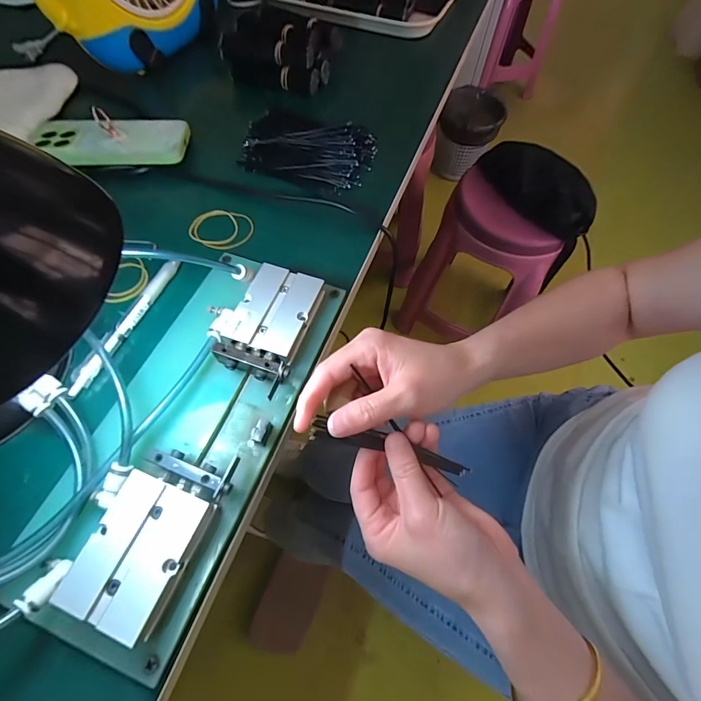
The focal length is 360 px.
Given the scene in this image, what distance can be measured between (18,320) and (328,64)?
0.50 metres

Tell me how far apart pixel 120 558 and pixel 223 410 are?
4.06 inches

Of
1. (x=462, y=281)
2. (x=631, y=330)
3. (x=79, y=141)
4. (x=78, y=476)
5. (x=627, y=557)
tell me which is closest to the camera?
(x=78, y=476)

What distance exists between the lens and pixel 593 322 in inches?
11.64

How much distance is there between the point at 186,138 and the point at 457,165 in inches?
48.60

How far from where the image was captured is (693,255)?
0.903ft

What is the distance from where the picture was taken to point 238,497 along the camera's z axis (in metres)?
0.24

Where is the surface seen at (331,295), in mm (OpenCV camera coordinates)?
(-16, -47, 310)

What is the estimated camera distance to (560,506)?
1.121ft

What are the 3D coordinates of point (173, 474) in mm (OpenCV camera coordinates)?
(-110, 77, 226)

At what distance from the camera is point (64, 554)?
0.21 meters

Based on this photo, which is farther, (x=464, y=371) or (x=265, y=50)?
(x=265, y=50)

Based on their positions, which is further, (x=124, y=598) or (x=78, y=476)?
(x=78, y=476)

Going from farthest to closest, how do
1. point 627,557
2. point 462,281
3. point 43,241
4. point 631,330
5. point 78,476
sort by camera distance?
point 462,281 → point 631,330 → point 627,557 → point 78,476 → point 43,241

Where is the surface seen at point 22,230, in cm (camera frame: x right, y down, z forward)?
(-11.4, -4.2, 12.7)

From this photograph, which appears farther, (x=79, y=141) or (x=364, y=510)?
(x=79, y=141)

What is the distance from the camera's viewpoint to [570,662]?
0.20 metres

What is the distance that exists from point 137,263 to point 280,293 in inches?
5.98

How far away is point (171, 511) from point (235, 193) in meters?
0.31

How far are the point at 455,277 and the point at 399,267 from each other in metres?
0.20

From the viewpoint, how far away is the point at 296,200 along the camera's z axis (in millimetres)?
366

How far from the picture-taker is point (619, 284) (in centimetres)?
29.9

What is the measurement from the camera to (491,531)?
0.22 m
